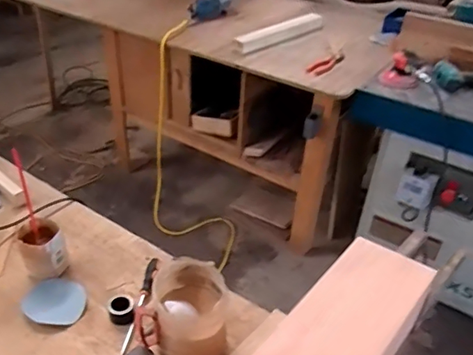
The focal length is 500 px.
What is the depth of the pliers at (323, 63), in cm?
167.6
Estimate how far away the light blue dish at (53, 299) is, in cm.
91.6
